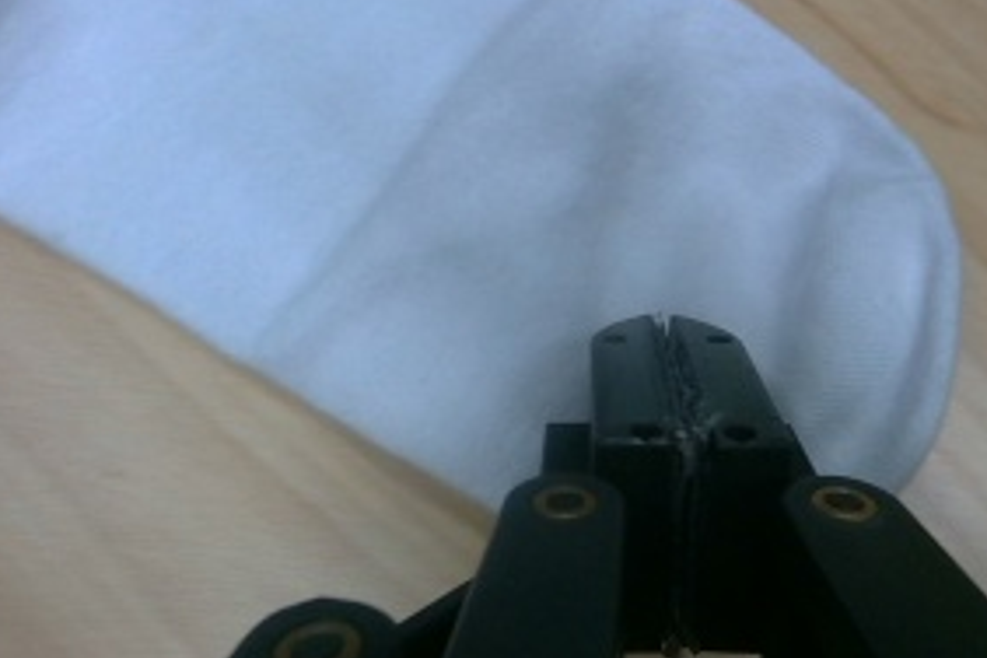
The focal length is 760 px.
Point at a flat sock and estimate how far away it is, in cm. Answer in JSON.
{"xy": [421, 194], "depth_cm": 11.7}
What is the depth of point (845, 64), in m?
0.131
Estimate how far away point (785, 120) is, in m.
0.108
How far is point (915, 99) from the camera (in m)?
0.131
